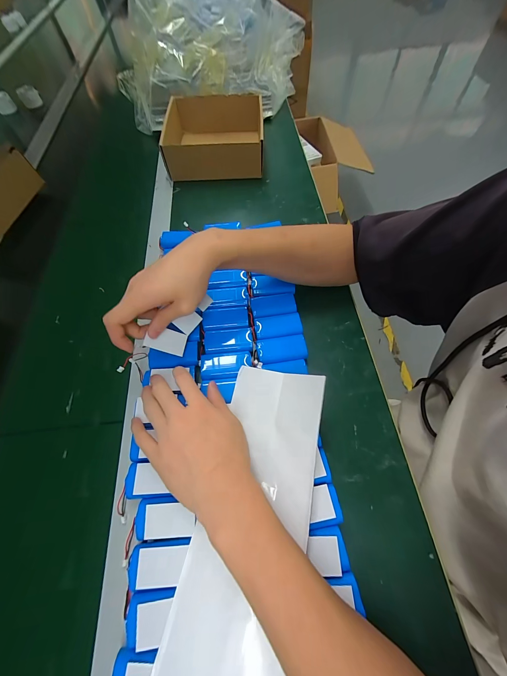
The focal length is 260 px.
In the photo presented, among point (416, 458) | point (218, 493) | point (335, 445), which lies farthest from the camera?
point (416, 458)

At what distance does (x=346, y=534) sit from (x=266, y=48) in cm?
91.5

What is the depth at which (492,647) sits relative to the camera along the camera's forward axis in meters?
0.311

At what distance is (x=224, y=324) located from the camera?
1.234 ft

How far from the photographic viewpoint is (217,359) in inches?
14.02

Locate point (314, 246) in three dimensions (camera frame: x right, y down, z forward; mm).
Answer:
(80, -120, 340)

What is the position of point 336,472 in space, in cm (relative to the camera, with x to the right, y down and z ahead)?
(9.5, 15.5, 29.9)

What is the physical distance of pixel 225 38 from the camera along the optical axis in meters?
0.547

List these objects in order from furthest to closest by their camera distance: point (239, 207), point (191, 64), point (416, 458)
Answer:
point (191, 64), point (239, 207), point (416, 458)

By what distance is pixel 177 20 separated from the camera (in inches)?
21.02

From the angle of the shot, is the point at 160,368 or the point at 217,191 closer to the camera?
the point at 160,368

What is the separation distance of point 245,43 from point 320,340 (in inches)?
25.94

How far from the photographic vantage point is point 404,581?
0.257 metres

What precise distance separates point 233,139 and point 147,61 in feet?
0.838

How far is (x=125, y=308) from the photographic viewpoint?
27.8 cm

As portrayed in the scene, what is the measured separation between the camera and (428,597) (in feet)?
0.826

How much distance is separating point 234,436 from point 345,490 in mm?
145

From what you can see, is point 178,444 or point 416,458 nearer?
point 178,444

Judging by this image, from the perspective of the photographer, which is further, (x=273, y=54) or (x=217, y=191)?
(x=273, y=54)

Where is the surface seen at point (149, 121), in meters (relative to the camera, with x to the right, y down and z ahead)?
(-0.252, -0.522, 0.628)

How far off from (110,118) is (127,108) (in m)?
0.051

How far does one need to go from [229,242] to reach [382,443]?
0.984 ft

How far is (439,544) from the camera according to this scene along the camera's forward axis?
332mm
